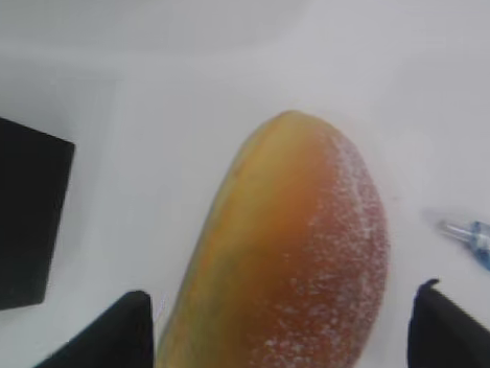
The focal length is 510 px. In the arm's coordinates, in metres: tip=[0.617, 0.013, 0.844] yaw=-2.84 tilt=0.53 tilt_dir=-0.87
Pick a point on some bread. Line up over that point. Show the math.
Bread: pixel (265, 334)
Where the gripper would land: (296, 314)
Error right in the picture ≈ -0.009 m
Error up in the picture ≈ -0.006 m
Picture right, in the arm's axes = (cos(yaw), sin(yaw)) = (cos(-2.84), sin(-2.84)) = (-0.955, -0.297)
Picture up, in the arm's axes = (-sin(yaw), cos(yaw)) = (0.297, -0.955)
Move = error right · picture right + error up · picture up = -0.009 · (-0.955, -0.297) + (-0.006) · (0.297, -0.955) = (0.007, 0.008) m
Target = tip + move = (0.617, 0.013) + (0.007, 0.008) = (0.624, 0.021) m
Distance to move = √(0.007² + 0.008²) = 0.011 m
Lined up to begin with (within 0.02 m)? 0.011 < 0.02, so yes
